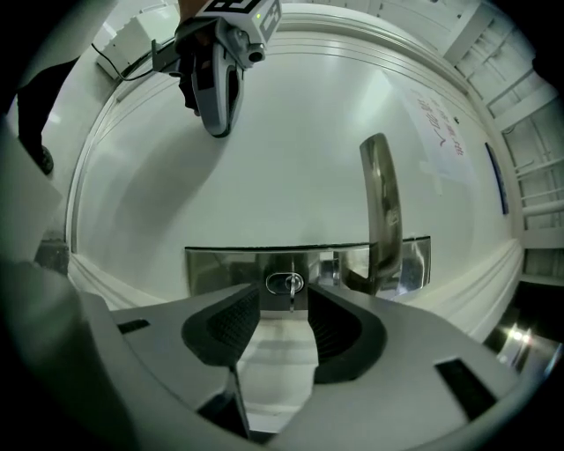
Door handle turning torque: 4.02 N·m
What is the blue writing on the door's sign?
The writing is red, not blue.

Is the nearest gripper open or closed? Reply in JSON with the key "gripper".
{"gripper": "open"}

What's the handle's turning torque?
The door handle's turning torque is 4.02 N·m.

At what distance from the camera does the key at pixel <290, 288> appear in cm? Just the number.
13.0

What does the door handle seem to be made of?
Shiny metal

